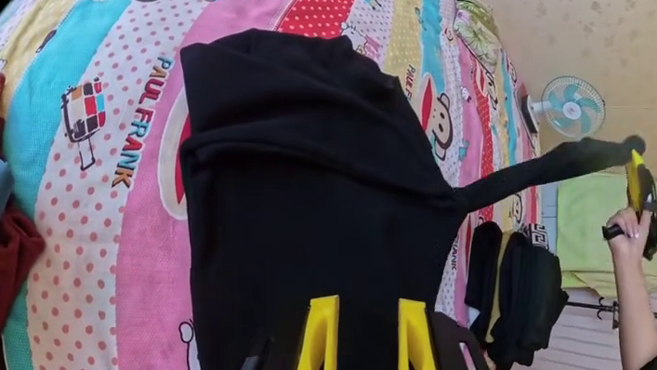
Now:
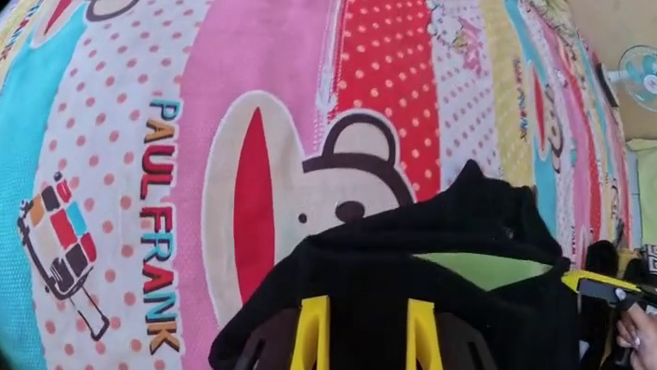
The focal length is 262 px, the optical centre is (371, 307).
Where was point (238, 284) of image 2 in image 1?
[175, 159]
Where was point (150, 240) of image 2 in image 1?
[136, 124]
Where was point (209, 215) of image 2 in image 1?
[171, 120]
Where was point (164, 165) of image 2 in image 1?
[155, 90]
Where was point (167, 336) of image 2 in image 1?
[125, 178]
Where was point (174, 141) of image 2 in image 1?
[164, 80]
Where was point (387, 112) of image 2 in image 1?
hidden
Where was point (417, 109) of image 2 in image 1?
hidden
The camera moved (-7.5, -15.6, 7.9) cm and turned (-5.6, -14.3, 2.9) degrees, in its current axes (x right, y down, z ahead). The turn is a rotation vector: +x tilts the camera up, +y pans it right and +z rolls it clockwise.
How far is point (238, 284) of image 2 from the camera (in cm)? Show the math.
Match in image 1: (175, 159)
Lens distortion: too large to triangulate
Estimated depth: about 15.9 cm
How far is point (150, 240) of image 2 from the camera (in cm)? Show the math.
Match in image 1: (136, 124)
Lens distortion: too large to triangulate
Estimated depth: about 12.3 cm
